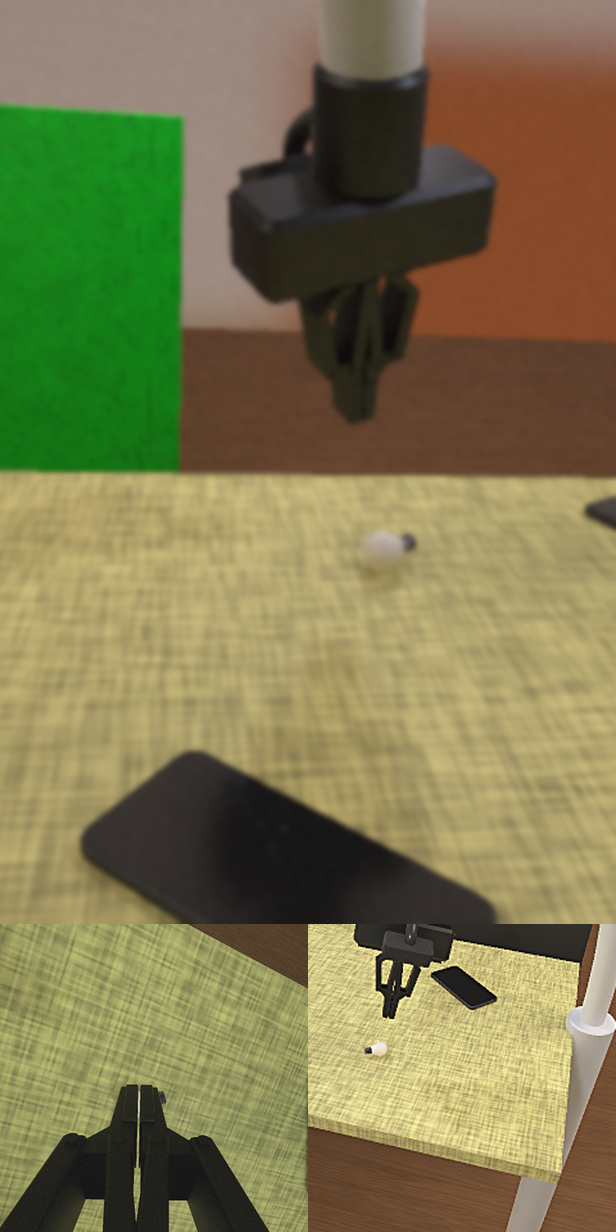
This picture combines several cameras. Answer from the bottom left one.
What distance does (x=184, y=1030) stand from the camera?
222mm

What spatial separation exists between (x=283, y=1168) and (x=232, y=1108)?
0.323 ft

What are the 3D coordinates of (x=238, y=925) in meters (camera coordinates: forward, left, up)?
(1.122, -0.376, 0.677)

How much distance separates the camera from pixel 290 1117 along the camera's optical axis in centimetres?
26.9

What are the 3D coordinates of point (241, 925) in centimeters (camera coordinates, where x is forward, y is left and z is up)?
(112.5, -38.8, 67.9)

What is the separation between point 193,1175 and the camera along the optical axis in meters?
0.082

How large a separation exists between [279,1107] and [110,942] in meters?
0.224

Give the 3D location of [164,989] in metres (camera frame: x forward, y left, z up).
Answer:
(0.211, -0.008, 0.075)

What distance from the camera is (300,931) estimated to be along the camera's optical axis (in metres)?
1.203

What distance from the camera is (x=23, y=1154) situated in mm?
206

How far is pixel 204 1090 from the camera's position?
9.37 inches

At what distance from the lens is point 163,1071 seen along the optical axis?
8.83 inches

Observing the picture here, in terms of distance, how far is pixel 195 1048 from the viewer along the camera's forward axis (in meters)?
0.228

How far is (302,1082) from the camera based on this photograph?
26.4cm
